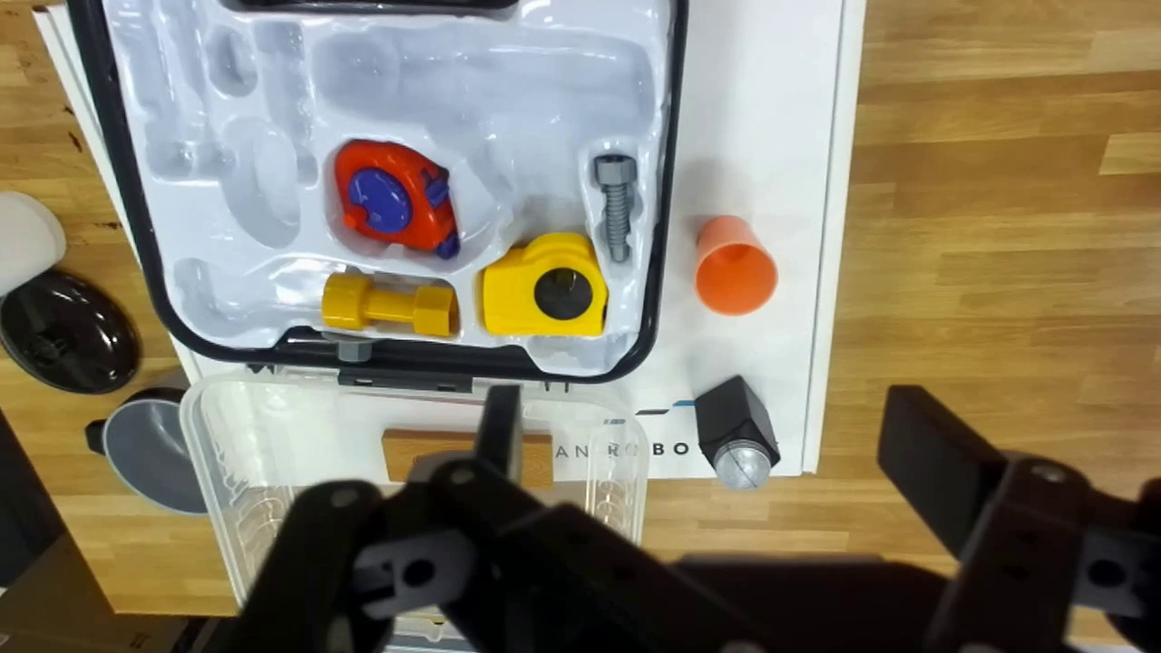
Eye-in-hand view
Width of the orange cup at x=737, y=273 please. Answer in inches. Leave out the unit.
1.6
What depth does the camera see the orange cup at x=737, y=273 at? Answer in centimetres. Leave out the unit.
33.9
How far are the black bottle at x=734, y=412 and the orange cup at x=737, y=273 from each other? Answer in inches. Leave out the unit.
3.7
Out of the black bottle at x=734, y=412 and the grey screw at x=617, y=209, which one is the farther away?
black bottle
